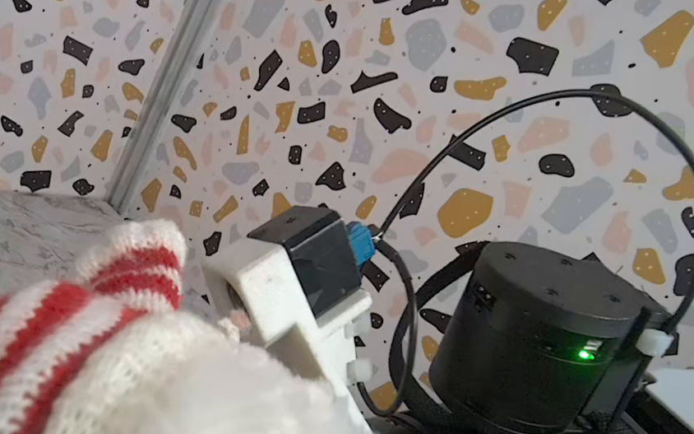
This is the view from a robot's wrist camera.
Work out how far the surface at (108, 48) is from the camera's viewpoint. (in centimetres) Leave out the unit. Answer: 79.1
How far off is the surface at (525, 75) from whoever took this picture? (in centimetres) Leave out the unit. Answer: 79.8
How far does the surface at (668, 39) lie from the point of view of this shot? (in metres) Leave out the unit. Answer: 0.764
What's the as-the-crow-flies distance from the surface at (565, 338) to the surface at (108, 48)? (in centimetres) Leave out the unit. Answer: 76.0
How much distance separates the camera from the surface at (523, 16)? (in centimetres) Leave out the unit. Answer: 80.6
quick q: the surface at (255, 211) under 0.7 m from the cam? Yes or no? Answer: no
